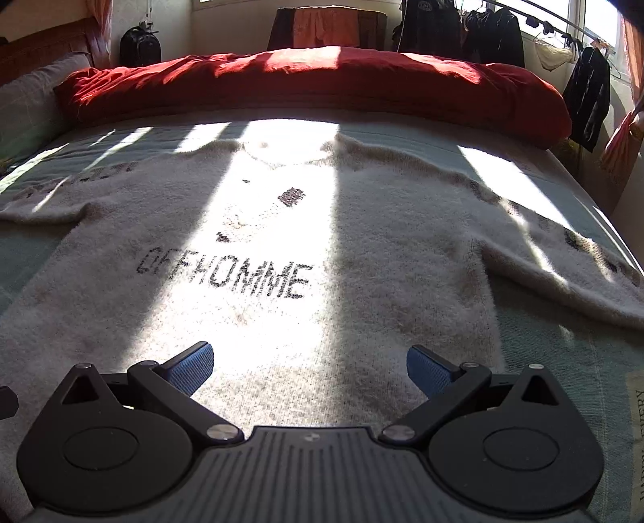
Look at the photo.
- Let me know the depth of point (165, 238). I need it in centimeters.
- Roughly 25.7 centimeters
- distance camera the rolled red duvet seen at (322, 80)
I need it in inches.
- Roughly 23.5 inches
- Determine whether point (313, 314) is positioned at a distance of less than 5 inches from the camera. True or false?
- False
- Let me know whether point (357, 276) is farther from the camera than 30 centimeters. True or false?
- False
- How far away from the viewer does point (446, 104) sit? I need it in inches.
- Roughly 22.8 inches
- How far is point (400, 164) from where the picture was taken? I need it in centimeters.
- Roughly 35.5 centimeters
